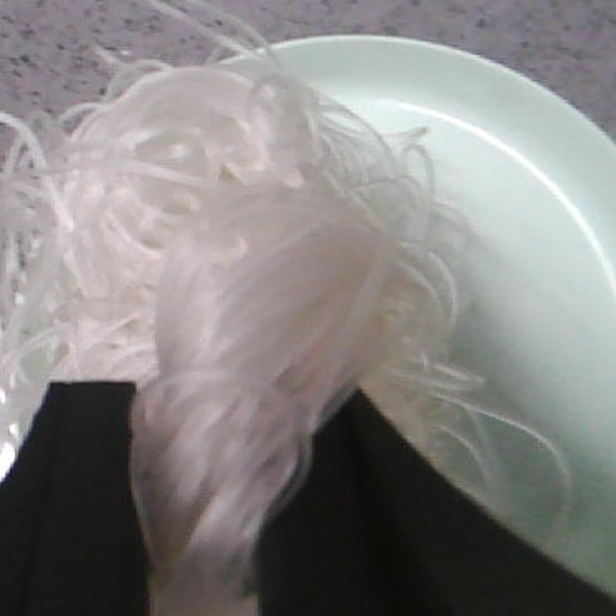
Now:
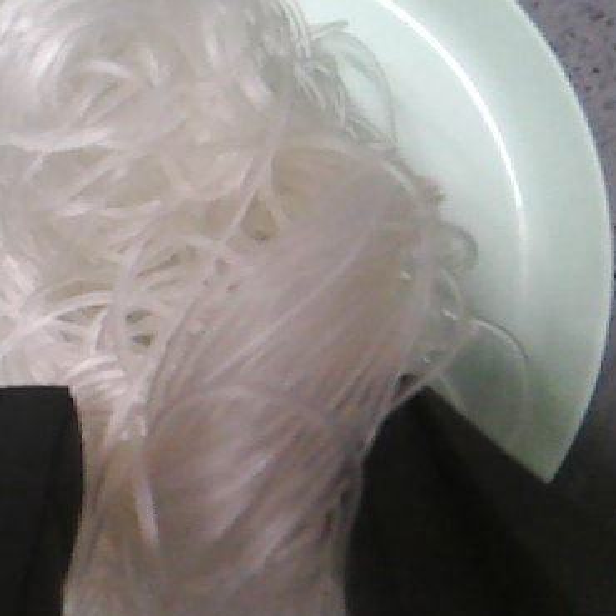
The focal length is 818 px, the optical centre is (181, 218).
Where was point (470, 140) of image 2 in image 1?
[578, 258]
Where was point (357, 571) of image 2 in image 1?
on the gripper
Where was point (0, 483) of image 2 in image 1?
on the gripper
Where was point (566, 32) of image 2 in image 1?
out of view
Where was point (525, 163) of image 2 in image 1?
out of view
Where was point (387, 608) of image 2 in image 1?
on the gripper
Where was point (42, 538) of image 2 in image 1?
on the gripper
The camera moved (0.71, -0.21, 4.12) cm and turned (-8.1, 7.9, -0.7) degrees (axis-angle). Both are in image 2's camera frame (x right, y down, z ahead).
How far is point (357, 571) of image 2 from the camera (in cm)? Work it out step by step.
In image 1: it moves with the camera, so can't triangulate
Depth ≈ 9.5 cm
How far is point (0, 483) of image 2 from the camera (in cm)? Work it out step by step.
In image 1: it moves with the camera, so can't triangulate
Depth ≈ 8.4 cm
